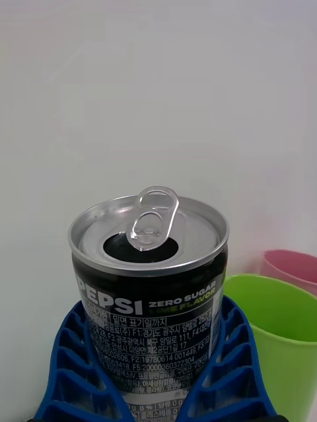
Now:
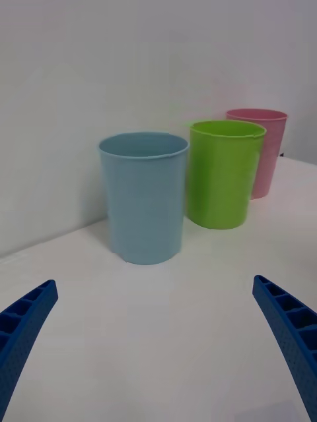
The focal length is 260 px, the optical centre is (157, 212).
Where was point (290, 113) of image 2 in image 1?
out of view
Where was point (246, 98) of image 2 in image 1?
[285, 236]
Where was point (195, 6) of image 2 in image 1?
[237, 136]
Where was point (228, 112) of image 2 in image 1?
[266, 255]
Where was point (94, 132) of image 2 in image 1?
[74, 283]
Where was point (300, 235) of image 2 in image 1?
out of view
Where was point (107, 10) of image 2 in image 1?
[124, 131]
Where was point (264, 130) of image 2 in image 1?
out of view
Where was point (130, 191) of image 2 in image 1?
out of view
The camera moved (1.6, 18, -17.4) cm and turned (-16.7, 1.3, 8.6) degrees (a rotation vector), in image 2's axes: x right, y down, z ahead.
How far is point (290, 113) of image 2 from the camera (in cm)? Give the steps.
Same point in image 1: out of view, so can't triangulate
Depth by eye ≈ 96.4 cm
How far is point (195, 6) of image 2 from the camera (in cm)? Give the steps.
Same point in image 1: (237, 136)
Lens distortion: small
Corrected for the turn = (237, 136) rotated by (16.7, -1.3, -8.6) degrees = (222, 31)
Parallax in x = 222 - 195 = 27 px
Pixels from centre = 222 - 157 = 65 px
Depth = (focal length · move right - pixels from centre · move ahead) / parallax = (260 · 1.6 - 65 · (-17.4)) / 27 = (416 - (-1131)) / 27 = 1547 / 27 = 57.3 cm
